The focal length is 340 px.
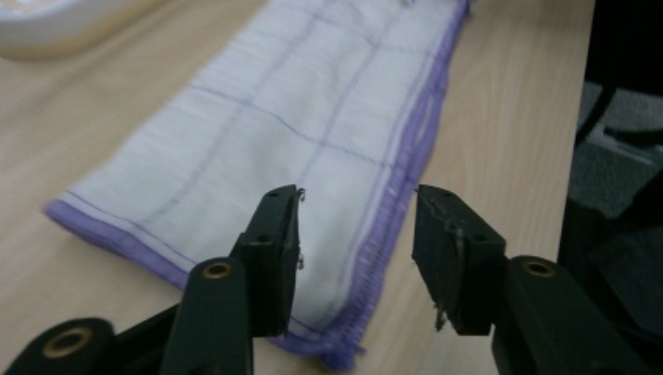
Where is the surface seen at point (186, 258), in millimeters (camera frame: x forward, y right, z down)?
(138, -59, 29)

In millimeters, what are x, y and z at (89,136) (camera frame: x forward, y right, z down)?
(168, -120, -25)

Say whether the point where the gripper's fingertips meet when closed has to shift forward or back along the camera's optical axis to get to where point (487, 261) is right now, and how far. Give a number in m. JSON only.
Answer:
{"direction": "back", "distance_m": 0.043}

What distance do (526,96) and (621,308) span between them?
0.539 ft

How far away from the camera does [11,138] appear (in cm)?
16.3

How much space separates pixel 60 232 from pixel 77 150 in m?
0.044

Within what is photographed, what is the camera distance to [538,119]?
20.6cm

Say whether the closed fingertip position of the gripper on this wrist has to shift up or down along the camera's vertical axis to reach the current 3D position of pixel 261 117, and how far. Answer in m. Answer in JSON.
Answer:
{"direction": "up", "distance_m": 0.045}

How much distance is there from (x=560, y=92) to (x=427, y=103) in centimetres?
9.7

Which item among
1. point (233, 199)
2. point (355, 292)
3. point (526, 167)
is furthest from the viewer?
point (526, 167)

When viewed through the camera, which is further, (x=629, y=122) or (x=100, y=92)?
(x=629, y=122)

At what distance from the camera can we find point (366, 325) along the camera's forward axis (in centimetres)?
13.1

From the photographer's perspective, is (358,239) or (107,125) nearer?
(358,239)

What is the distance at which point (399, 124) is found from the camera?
19.2cm

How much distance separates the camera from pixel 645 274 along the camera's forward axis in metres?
0.237

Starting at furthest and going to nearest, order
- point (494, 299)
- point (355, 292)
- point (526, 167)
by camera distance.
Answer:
point (526, 167)
point (355, 292)
point (494, 299)

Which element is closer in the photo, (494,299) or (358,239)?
(494,299)

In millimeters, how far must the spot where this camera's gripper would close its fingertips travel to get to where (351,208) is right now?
46

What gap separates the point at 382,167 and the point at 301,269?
6.7 centimetres

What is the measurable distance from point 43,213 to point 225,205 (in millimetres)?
76

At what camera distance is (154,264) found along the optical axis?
0.133 meters

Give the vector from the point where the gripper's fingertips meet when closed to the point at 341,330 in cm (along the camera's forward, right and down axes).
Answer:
(1.4, -0.6, 4.6)

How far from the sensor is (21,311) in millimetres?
122

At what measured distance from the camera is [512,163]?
0.185 meters

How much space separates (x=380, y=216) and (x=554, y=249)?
83 mm

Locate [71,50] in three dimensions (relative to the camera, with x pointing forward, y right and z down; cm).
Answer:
(19.8, -15.3, -8.1)

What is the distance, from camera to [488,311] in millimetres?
73
